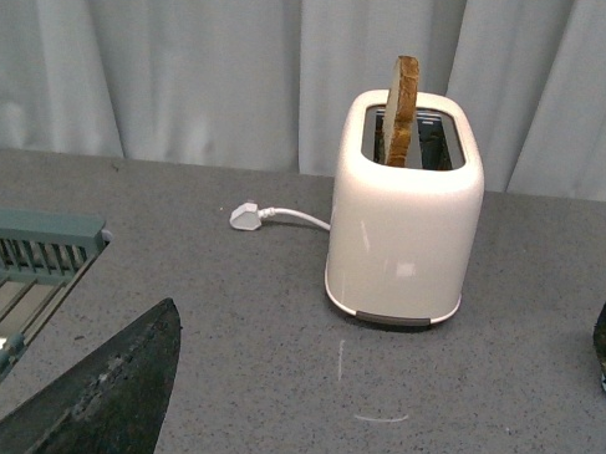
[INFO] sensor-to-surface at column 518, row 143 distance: 668 mm
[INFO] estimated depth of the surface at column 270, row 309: 502 mm
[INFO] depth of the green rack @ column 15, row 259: 623 mm
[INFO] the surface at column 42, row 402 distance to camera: 72 mm
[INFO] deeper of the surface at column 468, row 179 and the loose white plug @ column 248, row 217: The loose white plug @ column 248, row 217
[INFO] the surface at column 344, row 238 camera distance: 440 mm
